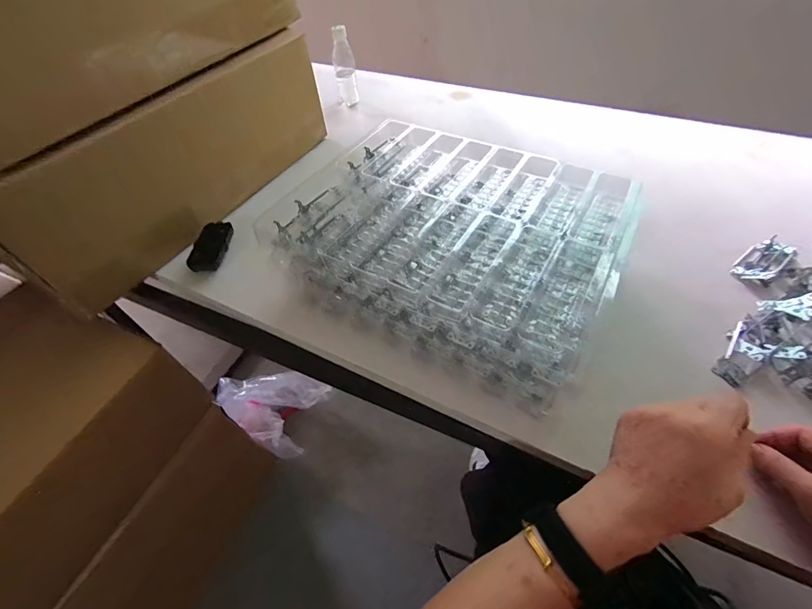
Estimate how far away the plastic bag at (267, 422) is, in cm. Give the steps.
Edge pixels: (215, 402), (331, 388)
True span: about 37.3 cm
Apparent span = sqrt((331 - 215)^2 + (402 - 388)^2) = 117 px
Focal length: about 370 px
Distance from the camera = focal length * true span / apparent span = 370 * 37.3 / 117 = 118.0 cm
